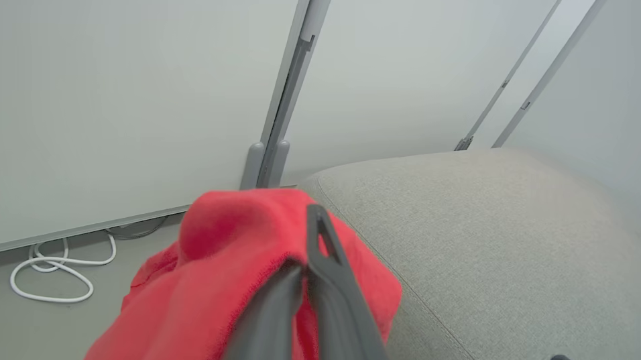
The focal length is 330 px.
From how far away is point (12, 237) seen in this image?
1.820ft

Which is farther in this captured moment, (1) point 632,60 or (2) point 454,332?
(1) point 632,60

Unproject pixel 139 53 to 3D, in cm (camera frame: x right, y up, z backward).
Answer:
(-28.8, 20.3, -51.6)

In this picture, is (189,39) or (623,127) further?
(623,127)

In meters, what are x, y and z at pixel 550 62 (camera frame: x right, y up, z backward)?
(0.912, 0.467, -1.316)

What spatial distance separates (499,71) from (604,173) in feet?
1.786

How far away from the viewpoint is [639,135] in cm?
111.2

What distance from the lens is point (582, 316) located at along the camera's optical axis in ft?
1.466

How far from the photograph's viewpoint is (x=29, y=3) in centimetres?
39.7

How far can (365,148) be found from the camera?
3.622 feet

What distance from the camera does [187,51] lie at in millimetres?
561

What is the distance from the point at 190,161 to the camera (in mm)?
703

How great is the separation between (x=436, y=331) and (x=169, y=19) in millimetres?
591

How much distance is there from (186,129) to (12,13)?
0.999ft

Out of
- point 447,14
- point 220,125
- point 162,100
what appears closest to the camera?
point 162,100

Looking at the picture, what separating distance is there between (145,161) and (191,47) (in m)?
0.240

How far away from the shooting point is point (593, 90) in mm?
1207
